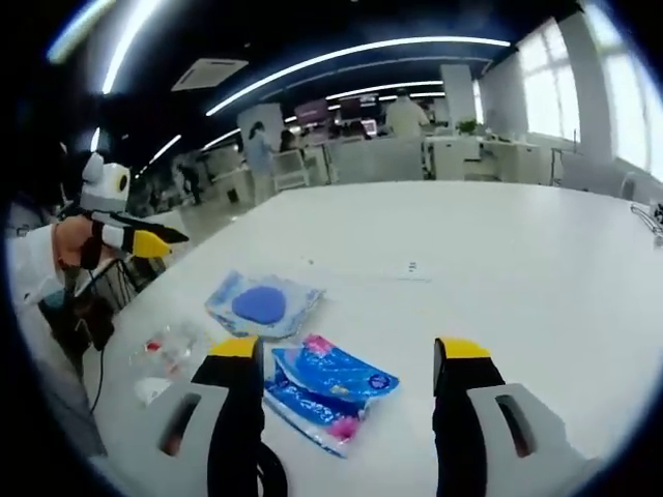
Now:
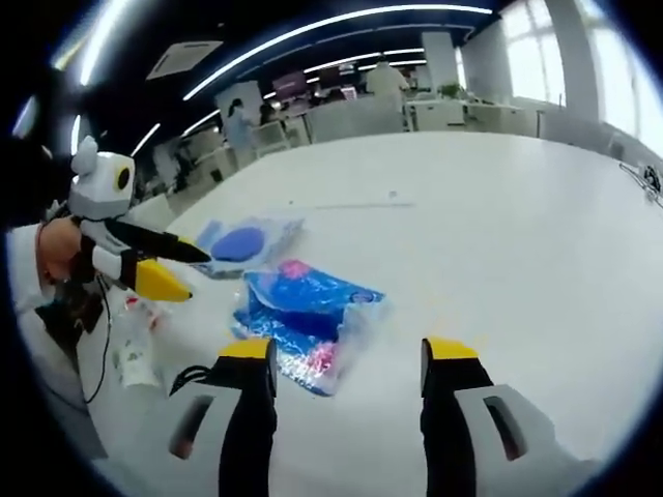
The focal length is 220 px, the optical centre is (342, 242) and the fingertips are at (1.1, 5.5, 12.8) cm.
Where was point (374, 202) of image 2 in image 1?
[393, 272]
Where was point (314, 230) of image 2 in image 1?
[336, 301]
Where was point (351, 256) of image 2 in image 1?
[371, 336]
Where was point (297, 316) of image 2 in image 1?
[323, 397]
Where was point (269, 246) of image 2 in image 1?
[292, 316]
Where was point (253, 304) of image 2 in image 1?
[279, 376]
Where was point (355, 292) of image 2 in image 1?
[374, 375]
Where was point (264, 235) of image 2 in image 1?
[286, 300]
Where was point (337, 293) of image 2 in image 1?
[357, 375]
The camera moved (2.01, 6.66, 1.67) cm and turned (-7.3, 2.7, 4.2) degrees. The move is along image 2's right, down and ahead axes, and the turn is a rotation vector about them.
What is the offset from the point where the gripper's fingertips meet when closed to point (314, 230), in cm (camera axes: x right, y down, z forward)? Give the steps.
In image 1: (336, 301)
Lens distortion: small
Without the rotation = (336, 301) rotated by (7.3, -2.7, -4.2) degrees = (329, 273)
Disparity in y = 273 - 230 = 43 px
Pixels from centre = 273 - 242 = 31 px
Depth = (focal length * move down - pixels from centre * move ahead) / disparity = (220 * 6.66 - 31 * 1.67) / 43 = (1465.2 - 51.77) / 43 = 1413.43 / 43 = 32.9 cm
Right of the camera = (x - centre x) * depth / focal length = (314 - 342) * 32.9 / 220 = -4.2 cm
Down from the camera = (y - centre y) * depth / focal length = (230 - 242) * 32.9 / 220 = -1.8 cm
Offset = (right, down, depth) - fingertips = (-4.2, -1.8, 32.9) - (1.1, 5.5, 12.8) = (-5.3, -7.3, 20.1) cm
Would the fingertips close on that exact spot? no
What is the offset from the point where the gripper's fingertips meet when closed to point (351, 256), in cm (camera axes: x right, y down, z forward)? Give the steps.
In image 1: (371, 336)
Lens distortion: too large to triangulate
Depth by eye ~ 25.8 cm
Right of the camera = (x - centre x) * depth / focal length = (351 - 342) * 25.8 / 220 = 1.1 cm
Down from the camera = (y - centre y) * depth / focal length = (256 - 242) * 25.8 / 220 = 1.6 cm
Offset = (right, down, depth) - fingertips = (1.1, 1.6, 25.8) - (1.1, 5.5, 12.8) = (0.0, -3.9, 13.0) cm
Would the fingertips close on that exact spot? no
